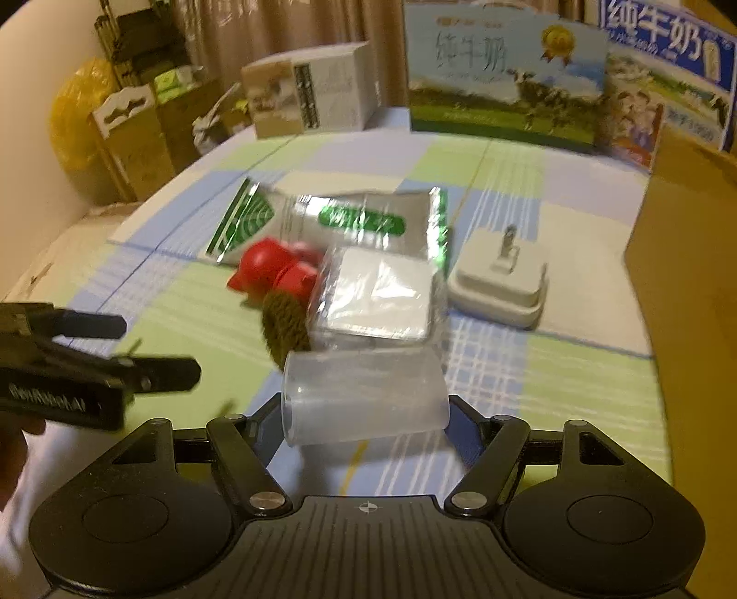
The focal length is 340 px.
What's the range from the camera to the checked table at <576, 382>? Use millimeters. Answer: 175 mm
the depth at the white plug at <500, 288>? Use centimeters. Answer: 19.7 cm
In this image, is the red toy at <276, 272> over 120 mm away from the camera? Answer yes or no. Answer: yes
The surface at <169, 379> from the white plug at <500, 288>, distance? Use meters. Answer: 0.190 m
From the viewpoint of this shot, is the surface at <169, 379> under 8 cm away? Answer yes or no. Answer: no
